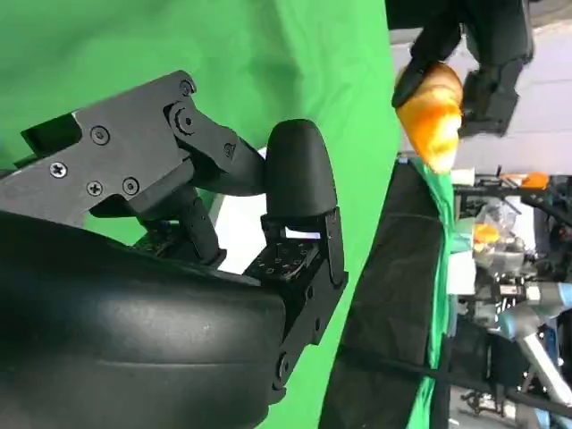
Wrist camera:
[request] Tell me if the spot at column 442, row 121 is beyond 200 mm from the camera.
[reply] Yes.
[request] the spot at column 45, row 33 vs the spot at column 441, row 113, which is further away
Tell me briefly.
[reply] It would be the spot at column 441, row 113.
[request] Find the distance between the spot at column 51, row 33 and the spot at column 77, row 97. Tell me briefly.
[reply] I'd say 29 mm.
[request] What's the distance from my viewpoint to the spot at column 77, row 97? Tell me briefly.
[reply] Somewhere near 173 mm.
